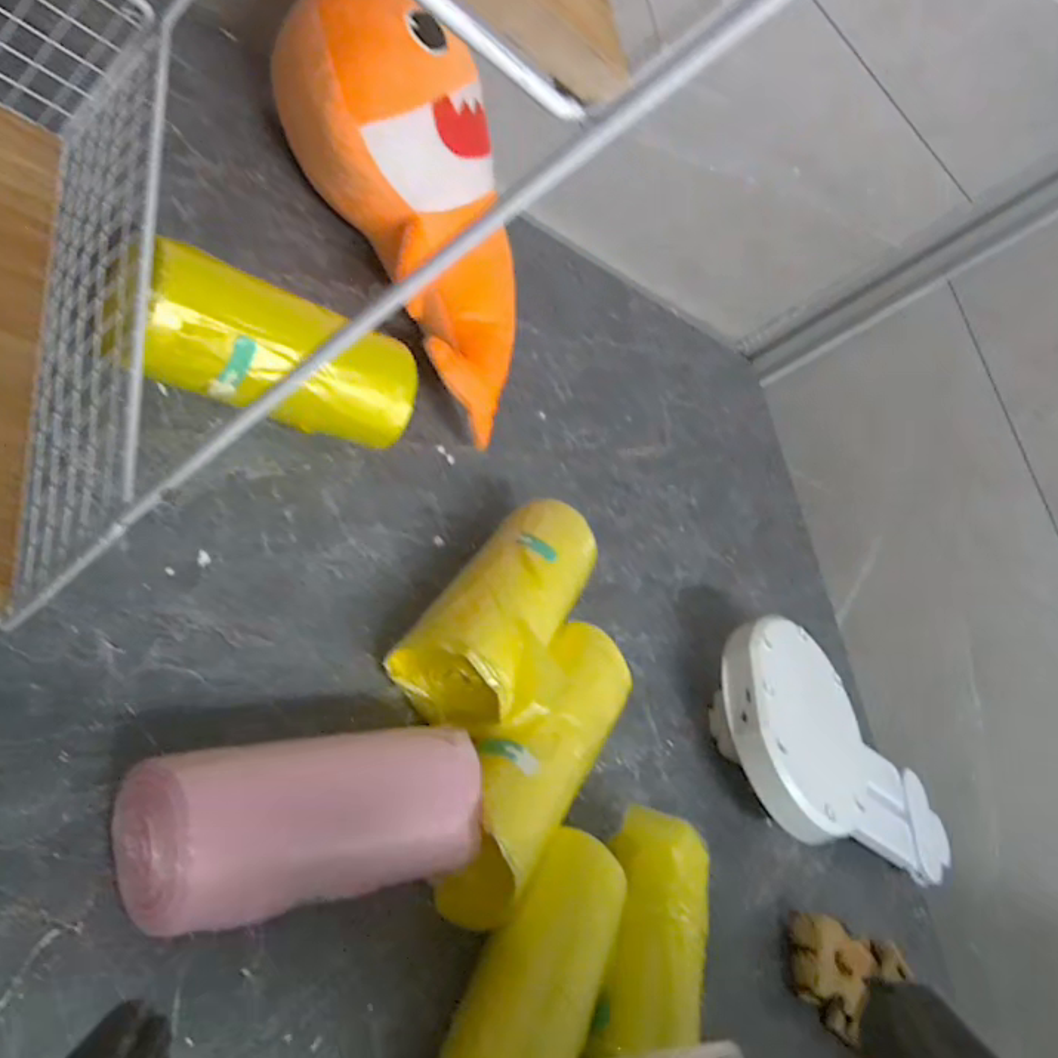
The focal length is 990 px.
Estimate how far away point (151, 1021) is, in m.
0.094
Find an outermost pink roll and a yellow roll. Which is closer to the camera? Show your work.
Outermost pink roll: pixel (246, 829), depth ~ 30.4 cm
Yellow roll: pixel (512, 1045), depth ~ 35.0 cm
Depths: 30.4 < 35.0
Answer: outermost pink roll
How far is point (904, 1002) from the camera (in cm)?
9.0
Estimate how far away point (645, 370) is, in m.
0.762
